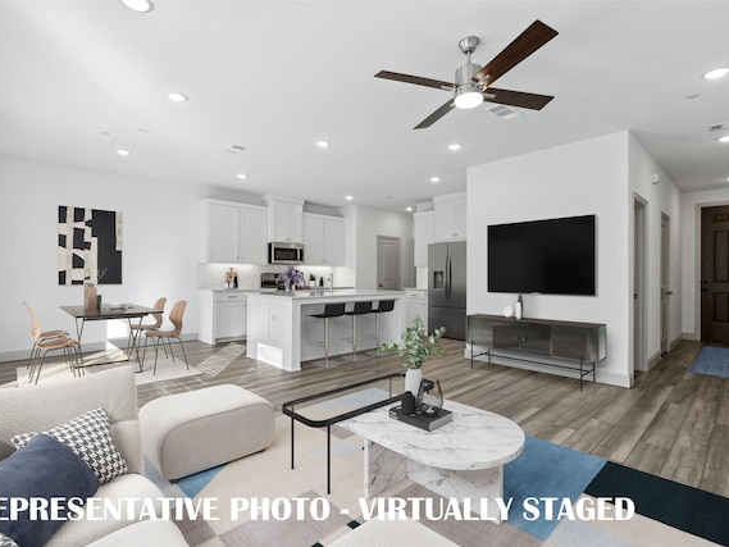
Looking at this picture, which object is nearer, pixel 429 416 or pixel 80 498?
pixel 80 498

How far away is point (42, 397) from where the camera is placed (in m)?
1.67

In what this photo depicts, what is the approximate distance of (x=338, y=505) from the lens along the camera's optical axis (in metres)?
2.12

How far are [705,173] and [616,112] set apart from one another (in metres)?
3.58

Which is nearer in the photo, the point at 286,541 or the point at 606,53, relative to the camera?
the point at 286,541

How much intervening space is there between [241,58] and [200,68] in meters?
0.38

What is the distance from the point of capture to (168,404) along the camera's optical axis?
8.52 ft

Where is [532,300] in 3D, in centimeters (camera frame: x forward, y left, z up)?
(505, -215, -35)

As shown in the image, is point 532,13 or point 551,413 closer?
point 532,13

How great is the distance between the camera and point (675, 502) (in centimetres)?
220

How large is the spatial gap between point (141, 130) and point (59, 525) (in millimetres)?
4098

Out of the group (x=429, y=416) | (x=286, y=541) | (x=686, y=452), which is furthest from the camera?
(x=686, y=452)

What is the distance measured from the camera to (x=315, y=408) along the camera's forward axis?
139 inches

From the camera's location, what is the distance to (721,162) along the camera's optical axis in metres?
5.46

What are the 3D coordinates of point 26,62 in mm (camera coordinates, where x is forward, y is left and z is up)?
(2860, 2568, 1603)

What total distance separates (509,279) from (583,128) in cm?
196

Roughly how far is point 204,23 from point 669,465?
418cm

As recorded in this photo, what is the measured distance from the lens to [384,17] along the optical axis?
7.86 ft

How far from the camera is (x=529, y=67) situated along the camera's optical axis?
9.80ft

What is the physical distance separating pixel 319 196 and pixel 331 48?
17.3 feet

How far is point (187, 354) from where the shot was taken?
19.0ft

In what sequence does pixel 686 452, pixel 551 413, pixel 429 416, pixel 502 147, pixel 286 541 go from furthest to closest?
pixel 502 147
pixel 551 413
pixel 686 452
pixel 429 416
pixel 286 541

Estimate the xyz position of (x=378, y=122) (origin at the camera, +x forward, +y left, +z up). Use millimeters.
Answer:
(4041, -142, 1577)
